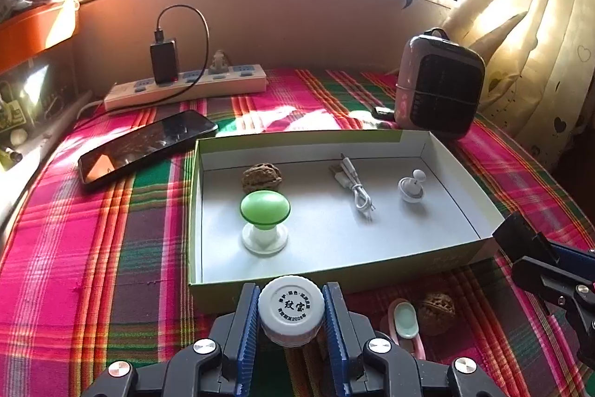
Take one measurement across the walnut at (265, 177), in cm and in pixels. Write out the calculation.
Physical span ≈ 3.1 cm
Opposite edges: (242, 179), (281, 176)
Span in pixels = sqrt((281 - 242)^2 + (179 - 176)^2) = 39 px
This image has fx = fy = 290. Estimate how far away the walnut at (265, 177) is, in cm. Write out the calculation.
Depth = focal length * physical span / span in pixels = 290 * 3.1 / 39 = 23.1 cm
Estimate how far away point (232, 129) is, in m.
0.316
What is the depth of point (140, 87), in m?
0.359
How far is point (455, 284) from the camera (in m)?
0.188
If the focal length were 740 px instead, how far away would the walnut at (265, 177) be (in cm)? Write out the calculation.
Depth = focal length * physical span / span in pixels = 740 * 3.1 / 39 = 58.8 cm
